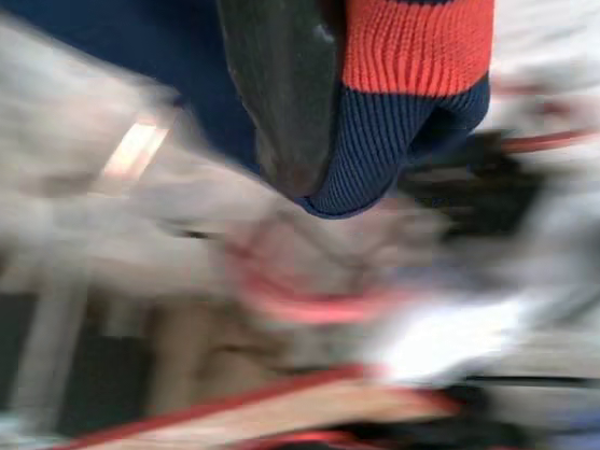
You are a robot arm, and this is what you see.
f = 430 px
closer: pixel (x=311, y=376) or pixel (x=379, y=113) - pixel (x=379, y=113)
